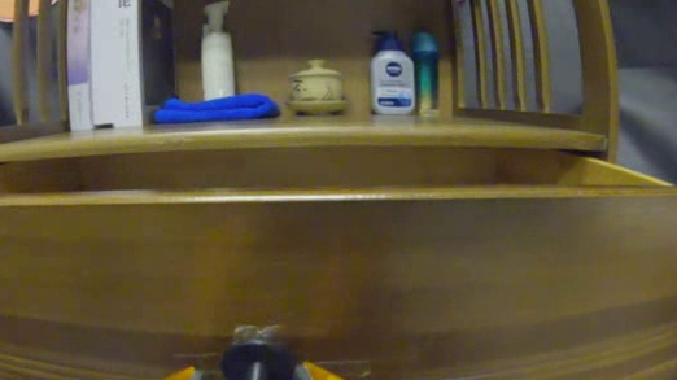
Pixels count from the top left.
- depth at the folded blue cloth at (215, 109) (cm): 45.1
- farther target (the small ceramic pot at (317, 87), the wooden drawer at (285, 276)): small ceramic pot
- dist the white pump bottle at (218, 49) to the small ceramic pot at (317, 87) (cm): 14.8
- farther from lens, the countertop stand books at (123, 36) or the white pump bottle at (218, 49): white pump bottle
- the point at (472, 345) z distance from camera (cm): 15.1
